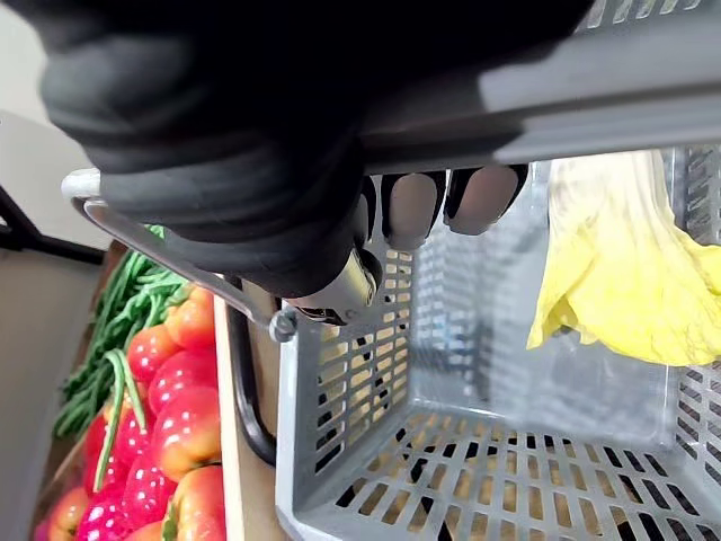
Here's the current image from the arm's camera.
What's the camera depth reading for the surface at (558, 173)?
25.6 centimetres
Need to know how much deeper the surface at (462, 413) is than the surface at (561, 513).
9.2 centimetres
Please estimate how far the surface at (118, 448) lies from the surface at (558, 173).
49.9 centimetres
